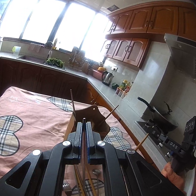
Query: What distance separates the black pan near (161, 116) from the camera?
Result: 64.4 centimetres
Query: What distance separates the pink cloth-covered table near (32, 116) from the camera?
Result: 37.9 centimetres
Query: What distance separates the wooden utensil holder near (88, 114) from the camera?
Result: 37.0 centimetres
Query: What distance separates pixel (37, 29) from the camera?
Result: 132.8 centimetres
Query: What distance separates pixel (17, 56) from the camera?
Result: 102.6 centimetres
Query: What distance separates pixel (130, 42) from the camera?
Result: 121.3 centimetres
